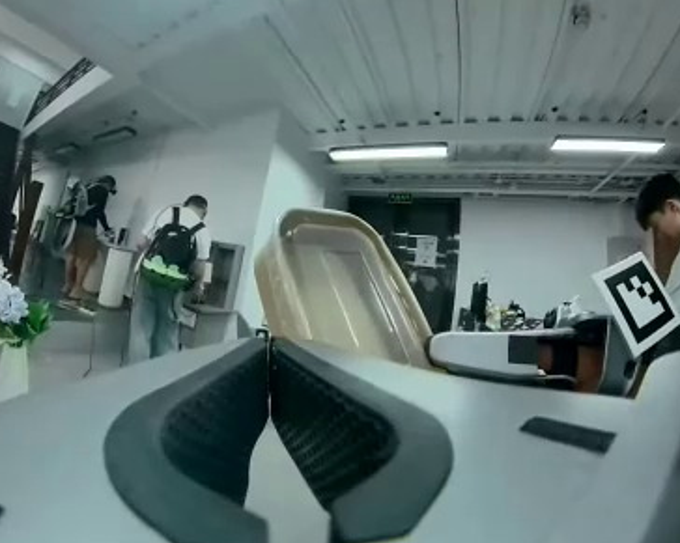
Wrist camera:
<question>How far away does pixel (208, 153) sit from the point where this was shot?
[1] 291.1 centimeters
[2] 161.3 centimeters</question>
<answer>1</answer>
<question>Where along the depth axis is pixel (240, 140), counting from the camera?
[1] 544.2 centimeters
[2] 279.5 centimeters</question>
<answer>2</answer>
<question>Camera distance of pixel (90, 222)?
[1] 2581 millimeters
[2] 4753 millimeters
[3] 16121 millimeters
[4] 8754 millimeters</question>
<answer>1</answer>
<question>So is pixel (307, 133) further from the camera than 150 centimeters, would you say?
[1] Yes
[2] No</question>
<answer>1</answer>
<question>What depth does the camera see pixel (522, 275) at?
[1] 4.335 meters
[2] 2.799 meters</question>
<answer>1</answer>
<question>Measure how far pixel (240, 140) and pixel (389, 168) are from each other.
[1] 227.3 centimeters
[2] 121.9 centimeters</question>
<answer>1</answer>
